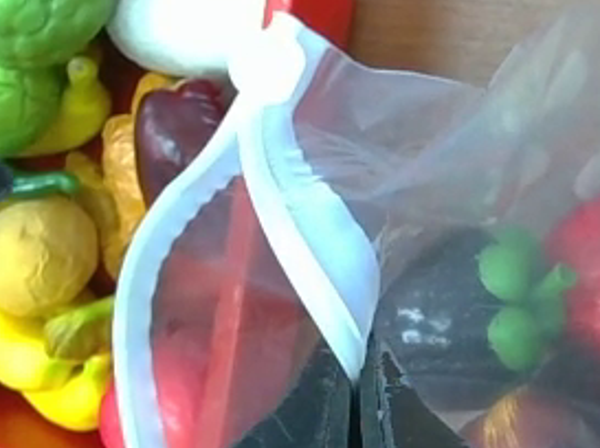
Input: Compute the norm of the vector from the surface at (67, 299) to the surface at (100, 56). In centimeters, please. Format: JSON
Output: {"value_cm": 13.2}
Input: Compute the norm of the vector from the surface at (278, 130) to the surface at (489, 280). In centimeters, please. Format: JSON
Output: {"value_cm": 12.2}
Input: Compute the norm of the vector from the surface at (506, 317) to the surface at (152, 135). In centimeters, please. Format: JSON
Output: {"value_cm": 19.4}
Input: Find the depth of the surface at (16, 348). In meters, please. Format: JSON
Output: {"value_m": 0.461}
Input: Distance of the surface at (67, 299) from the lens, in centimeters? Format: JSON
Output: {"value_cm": 46.1}
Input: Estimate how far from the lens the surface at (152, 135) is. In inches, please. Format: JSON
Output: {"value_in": 15.4}
